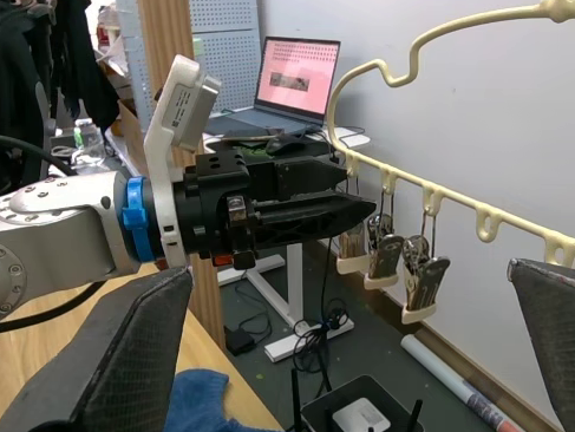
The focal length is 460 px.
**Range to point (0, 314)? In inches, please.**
9.6 in

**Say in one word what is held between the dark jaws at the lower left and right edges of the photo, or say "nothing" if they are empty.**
Nothing

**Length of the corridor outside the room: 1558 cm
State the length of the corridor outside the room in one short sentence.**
The corridor outside the room is 1558 cm long.

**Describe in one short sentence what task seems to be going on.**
A robot seems to be working with a clip hanger, perhaps to hang something up.

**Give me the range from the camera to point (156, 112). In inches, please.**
10.0 in

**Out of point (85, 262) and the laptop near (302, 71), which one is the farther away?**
the laptop near (302, 71)

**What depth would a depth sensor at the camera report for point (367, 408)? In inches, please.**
46.4 in

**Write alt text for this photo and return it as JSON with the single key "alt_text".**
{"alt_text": "A robot arm with a black gripper beside a cream hanger with metal clips, with an open laptop on a desk behind."}

